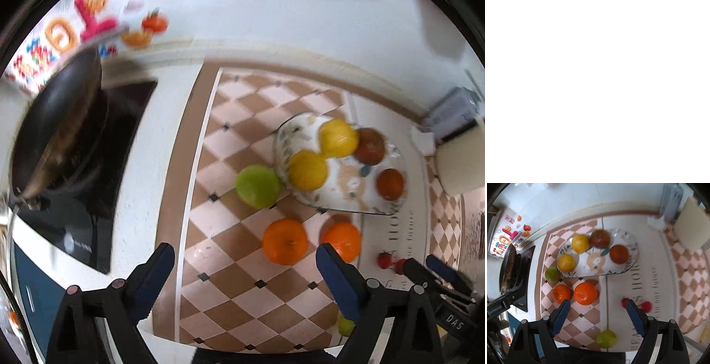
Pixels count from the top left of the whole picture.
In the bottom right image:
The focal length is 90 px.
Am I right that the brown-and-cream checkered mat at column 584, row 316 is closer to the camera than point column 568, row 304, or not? No
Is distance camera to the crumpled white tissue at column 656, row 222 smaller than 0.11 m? No
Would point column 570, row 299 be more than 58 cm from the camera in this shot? No
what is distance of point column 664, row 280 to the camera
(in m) 0.207 m
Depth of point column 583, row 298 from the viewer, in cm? 21.2 cm
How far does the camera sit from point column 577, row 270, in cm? 27.5 cm
